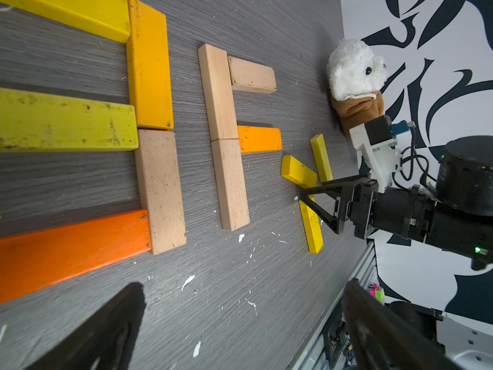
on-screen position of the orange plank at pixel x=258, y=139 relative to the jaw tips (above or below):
Above.
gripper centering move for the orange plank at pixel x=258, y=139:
Right by 3 centimeters and up by 1 centimeter.
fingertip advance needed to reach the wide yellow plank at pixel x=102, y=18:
11 centimeters.
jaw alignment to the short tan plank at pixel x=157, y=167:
Left by 6 centimeters and up by 2 centimeters.
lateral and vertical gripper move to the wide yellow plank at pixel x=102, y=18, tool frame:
You'd move 9 centimeters left and 12 centimeters up.
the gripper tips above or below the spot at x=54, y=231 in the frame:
Below.
